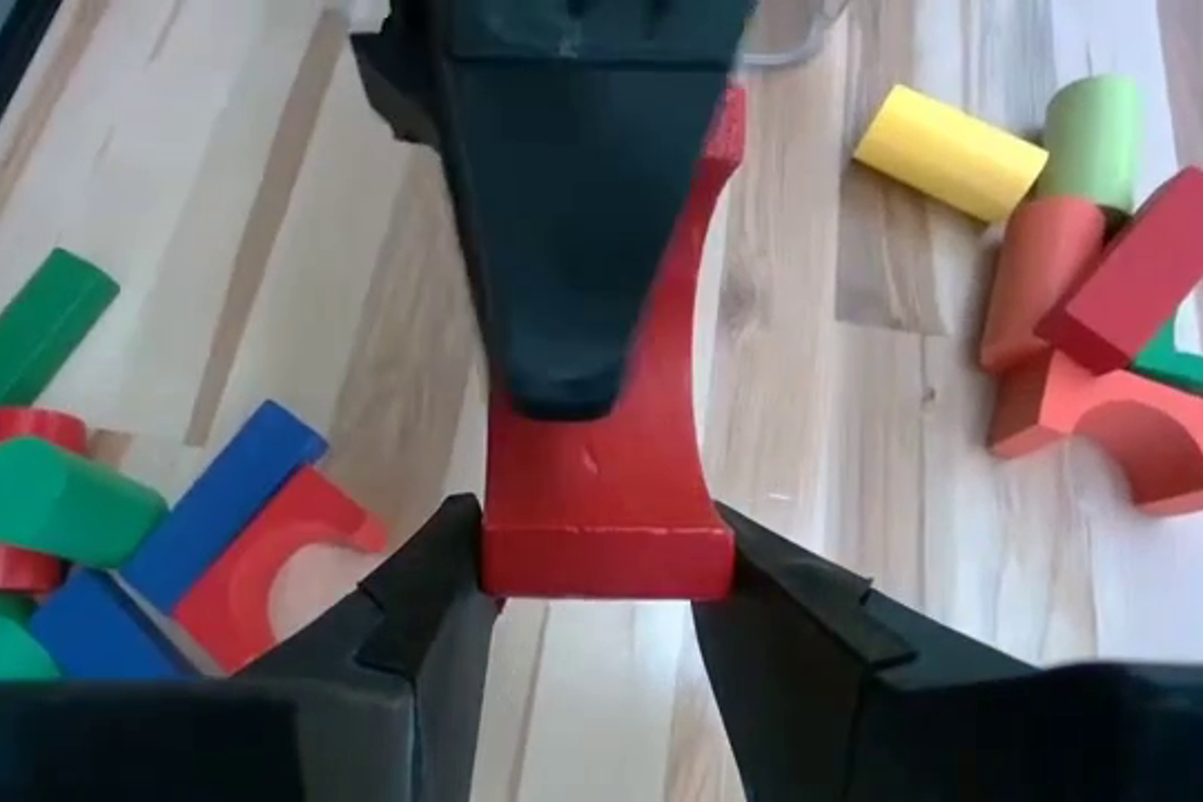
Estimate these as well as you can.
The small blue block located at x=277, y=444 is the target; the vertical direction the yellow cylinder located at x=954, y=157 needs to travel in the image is down.
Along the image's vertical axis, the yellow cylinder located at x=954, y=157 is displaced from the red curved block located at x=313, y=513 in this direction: up.
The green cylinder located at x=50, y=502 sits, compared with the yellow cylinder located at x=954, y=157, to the left in the photo.
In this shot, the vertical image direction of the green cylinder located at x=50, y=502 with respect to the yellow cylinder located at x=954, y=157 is down.
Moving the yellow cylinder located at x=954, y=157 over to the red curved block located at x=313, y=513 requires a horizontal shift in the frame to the left.
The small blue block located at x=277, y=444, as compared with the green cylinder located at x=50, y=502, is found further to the right in the image.
